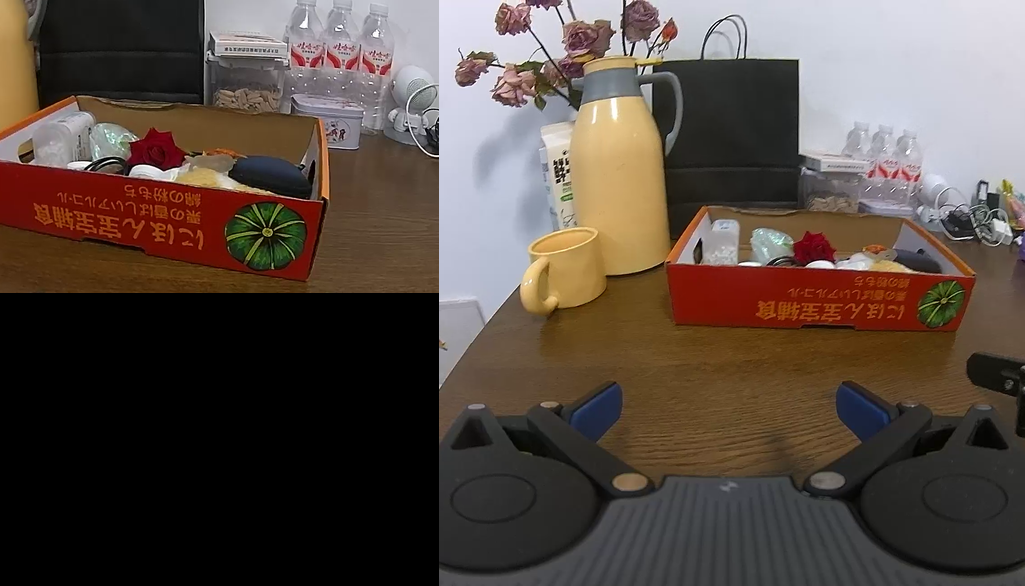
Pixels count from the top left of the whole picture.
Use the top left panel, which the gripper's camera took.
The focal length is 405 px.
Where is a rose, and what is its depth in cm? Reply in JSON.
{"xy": [156, 149], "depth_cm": 40.5}
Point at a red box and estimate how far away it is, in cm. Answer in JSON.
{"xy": [142, 214], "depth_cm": 30.6}
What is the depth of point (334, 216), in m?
0.391
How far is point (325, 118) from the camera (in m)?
0.552
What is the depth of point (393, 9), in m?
0.577
